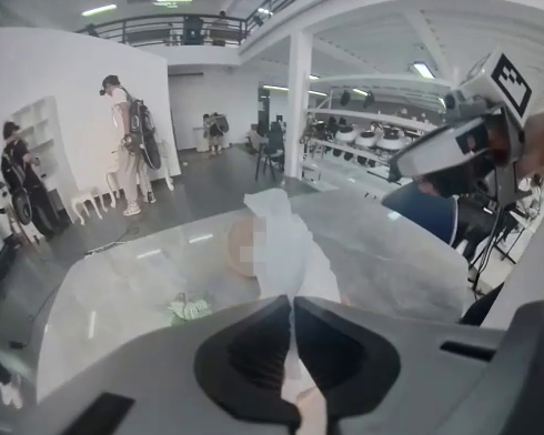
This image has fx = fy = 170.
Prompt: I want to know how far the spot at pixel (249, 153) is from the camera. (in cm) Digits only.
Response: 460

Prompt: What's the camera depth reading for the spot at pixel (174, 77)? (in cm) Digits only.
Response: 338

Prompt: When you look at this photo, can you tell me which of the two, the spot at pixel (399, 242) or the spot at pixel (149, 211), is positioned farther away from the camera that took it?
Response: spot at pixel (149, 211)

